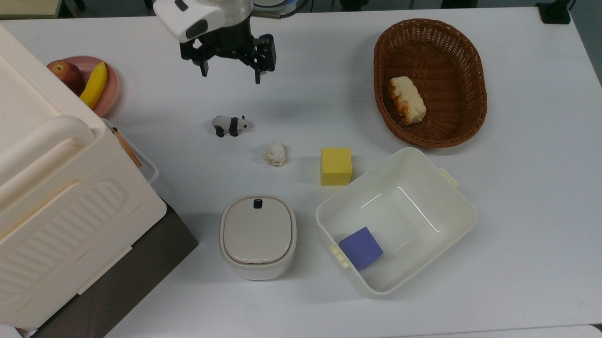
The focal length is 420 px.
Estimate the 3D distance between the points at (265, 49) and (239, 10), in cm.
10.0
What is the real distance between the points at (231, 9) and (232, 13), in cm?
0.8
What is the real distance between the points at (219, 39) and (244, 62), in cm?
8.1
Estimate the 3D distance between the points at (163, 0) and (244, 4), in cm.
10.3
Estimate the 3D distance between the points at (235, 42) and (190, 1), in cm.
9.5
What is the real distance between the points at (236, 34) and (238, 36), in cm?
0.6
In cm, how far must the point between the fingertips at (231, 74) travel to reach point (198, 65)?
5.8
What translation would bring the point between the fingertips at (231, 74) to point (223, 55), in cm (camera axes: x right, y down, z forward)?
-0.3, -1.6, -6.4
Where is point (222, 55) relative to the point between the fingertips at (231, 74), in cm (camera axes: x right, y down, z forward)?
-0.4, -1.7, -6.6
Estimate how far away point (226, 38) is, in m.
0.59
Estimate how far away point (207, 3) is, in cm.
52.6
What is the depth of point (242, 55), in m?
0.66
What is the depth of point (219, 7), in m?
0.53
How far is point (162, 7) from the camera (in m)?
0.54
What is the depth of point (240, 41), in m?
0.61
